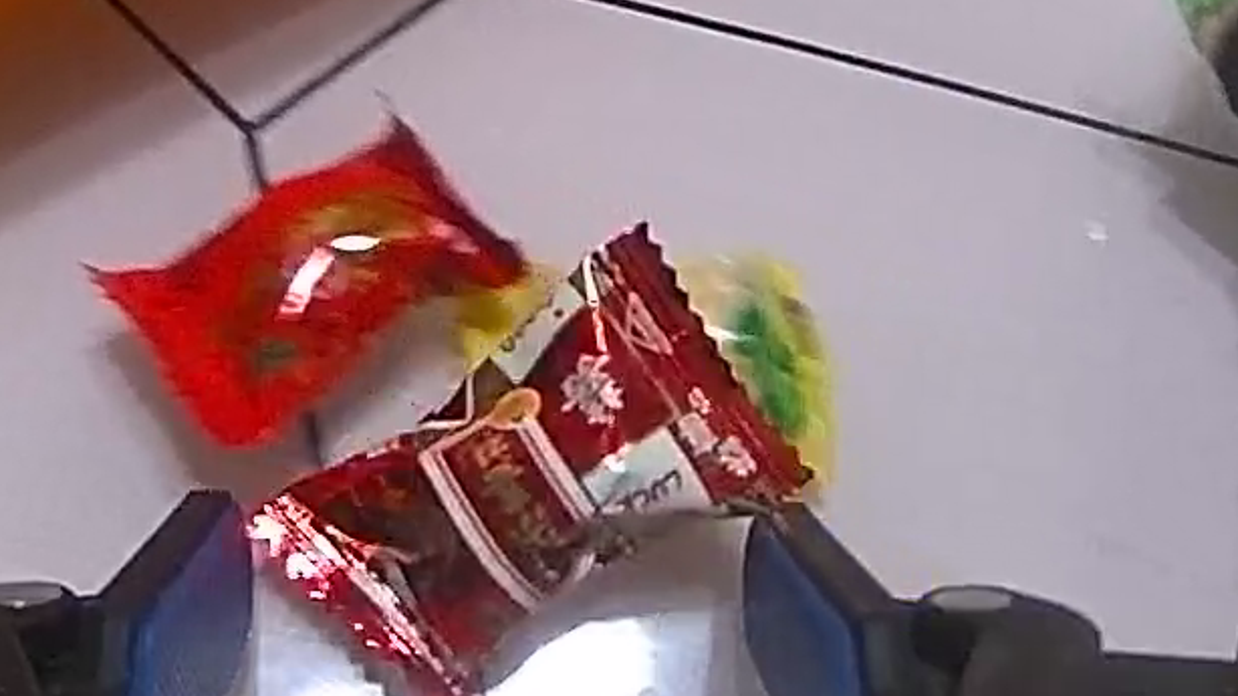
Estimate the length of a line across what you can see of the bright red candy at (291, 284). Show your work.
Actual size ≈ 4.1 cm
Endpoints: (160, 368), (448, 185)
Size in pixels = √((448 − 160)² + (368 − 185)²) = 341 px
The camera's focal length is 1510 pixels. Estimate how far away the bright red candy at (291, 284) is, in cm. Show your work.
Distance from the camera = focal length × actual size / size in pixels = 1510 × 4.1 / 341 = 18.2 cm
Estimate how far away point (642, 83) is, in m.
0.22
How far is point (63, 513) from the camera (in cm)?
17.4
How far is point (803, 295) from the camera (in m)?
0.20
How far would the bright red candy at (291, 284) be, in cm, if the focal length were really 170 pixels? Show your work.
Distance from the camera = focal length × actual size / size in pixels = 170 × 4.1 / 341 = 2.0 cm
